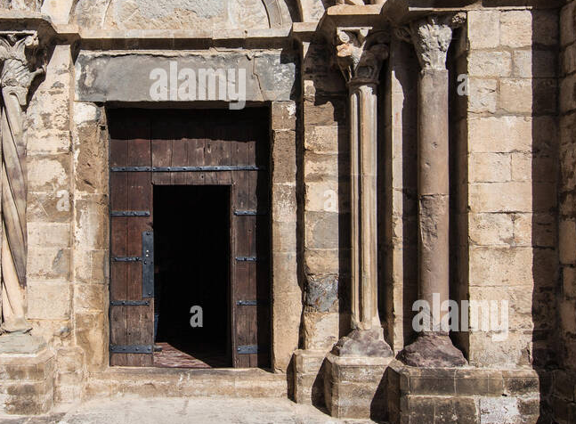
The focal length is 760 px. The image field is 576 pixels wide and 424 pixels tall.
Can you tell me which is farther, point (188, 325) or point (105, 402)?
point (188, 325)

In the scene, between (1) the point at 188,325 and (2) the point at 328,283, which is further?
(1) the point at 188,325

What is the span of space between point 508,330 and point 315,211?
1547 millimetres

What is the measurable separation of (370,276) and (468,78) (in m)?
1.56

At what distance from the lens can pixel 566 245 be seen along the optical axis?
17.4 ft

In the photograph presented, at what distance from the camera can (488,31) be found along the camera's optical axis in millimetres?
5314

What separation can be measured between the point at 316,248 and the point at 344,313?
20.6 inches

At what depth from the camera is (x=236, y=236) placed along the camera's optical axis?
6.17 metres

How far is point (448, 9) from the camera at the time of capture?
5229 mm

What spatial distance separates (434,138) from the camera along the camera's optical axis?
5375mm

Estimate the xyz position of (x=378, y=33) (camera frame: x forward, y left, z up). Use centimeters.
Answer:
(554, -66, 130)

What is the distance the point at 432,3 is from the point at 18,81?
9.78 ft

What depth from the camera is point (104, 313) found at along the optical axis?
5973 millimetres

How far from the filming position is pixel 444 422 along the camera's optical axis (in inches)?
209

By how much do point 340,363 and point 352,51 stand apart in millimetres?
2226

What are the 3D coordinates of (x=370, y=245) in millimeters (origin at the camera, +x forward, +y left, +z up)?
(5670, -586, -231)

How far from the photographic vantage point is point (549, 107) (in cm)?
540

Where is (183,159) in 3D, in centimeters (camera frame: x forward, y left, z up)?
(611, 85, 42)

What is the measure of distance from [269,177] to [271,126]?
16.8 inches

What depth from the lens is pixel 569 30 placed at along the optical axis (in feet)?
17.1
